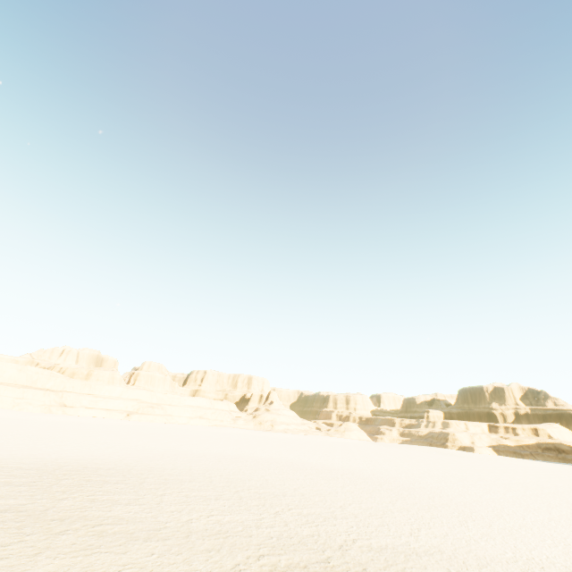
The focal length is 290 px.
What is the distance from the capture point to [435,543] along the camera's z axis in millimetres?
10133

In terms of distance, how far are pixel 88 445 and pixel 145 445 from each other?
544 cm

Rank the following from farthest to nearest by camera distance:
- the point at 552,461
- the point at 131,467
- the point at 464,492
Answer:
the point at 552,461 > the point at 464,492 > the point at 131,467

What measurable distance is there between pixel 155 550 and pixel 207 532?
2.01 metres

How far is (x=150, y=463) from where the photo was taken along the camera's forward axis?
1991cm

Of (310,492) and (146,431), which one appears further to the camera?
(146,431)

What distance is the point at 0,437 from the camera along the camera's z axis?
82.2 ft

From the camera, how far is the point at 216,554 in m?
7.78

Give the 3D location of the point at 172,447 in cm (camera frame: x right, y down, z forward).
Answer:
(-1193, 1689, 2994)

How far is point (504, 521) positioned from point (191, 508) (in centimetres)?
1486

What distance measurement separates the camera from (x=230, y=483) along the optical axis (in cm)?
1612

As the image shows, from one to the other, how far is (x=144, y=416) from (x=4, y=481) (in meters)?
69.7

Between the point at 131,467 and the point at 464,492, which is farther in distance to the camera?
the point at 464,492

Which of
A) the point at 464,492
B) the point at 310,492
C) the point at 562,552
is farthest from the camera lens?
the point at 464,492

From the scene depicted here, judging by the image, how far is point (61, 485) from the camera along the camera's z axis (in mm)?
12656

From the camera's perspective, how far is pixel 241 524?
33.4ft

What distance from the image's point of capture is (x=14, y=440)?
24.3m

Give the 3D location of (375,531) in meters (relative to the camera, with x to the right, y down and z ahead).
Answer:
(3.39, 9.27, 10.80)

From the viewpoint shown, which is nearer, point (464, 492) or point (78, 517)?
point (78, 517)

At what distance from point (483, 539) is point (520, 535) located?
2455 millimetres

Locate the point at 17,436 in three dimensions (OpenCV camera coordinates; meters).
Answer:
(-25.00, 14.02, 26.62)

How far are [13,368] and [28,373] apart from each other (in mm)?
2886

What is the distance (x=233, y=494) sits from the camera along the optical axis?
45.8 ft
